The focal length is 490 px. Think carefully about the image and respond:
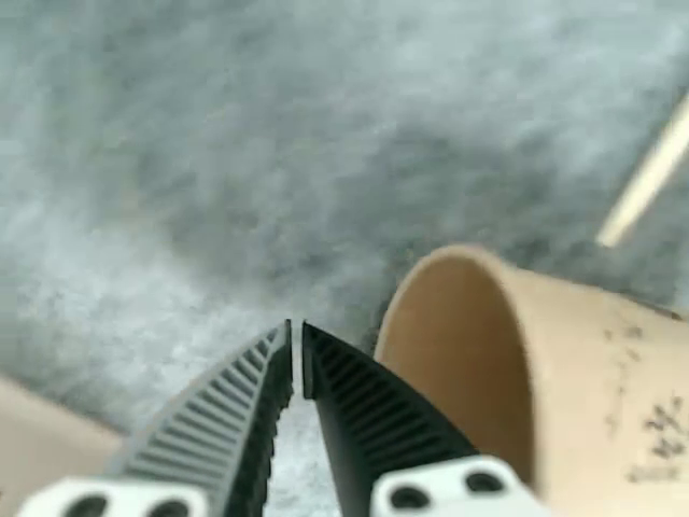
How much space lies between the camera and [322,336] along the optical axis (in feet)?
0.38

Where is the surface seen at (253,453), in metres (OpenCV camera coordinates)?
(-0.014, 0.035, 0.087)

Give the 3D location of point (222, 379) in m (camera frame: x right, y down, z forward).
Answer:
(-0.022, 0.025, 0.098)

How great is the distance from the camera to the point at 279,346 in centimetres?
11.3

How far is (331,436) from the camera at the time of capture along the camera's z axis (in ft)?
0.32

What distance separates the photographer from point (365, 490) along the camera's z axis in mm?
76

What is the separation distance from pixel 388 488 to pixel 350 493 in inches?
0.58

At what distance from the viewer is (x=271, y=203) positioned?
12.6 cm

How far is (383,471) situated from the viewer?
0.08 meters

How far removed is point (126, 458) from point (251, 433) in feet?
0.07

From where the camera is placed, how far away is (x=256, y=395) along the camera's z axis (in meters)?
0.10

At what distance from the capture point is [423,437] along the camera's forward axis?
0.273 ft

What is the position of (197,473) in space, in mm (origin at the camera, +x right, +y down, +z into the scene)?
(-21, 35, 78)

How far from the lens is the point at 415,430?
86 millimetres

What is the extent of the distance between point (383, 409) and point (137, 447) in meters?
0.04
